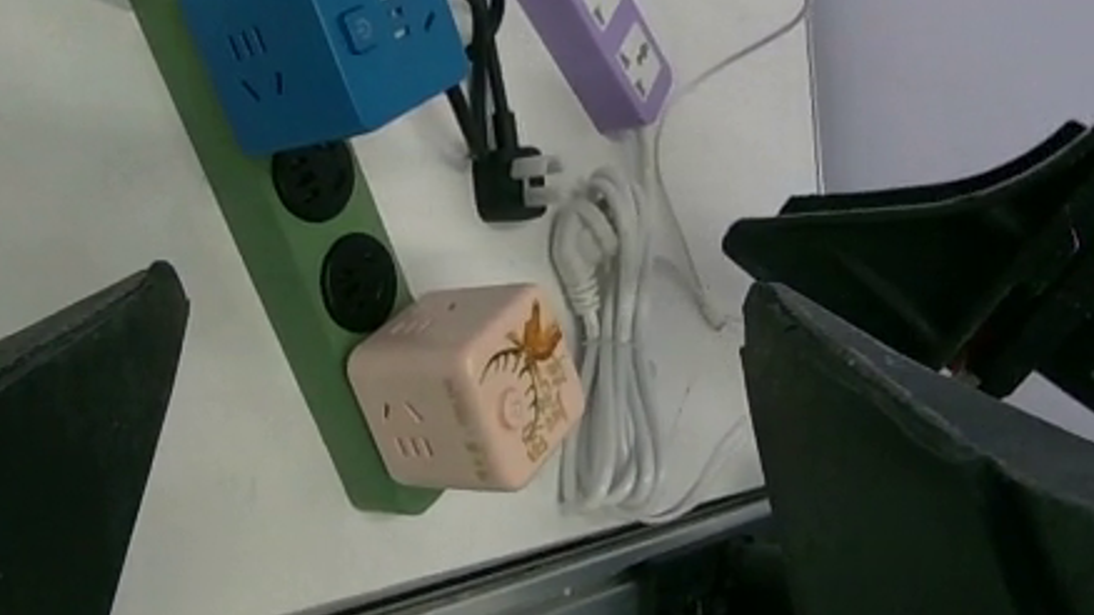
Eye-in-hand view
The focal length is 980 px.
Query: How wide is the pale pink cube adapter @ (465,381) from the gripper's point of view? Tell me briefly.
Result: 0.077m
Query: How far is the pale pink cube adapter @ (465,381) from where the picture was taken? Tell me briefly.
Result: The pale pink cube adapter @ (465,381) sits about 0.318m away.
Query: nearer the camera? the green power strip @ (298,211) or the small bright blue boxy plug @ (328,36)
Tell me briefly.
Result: The small bright blue boxy plug is nearer the lens.
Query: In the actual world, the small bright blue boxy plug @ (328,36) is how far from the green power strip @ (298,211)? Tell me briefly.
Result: Around 0.082m.
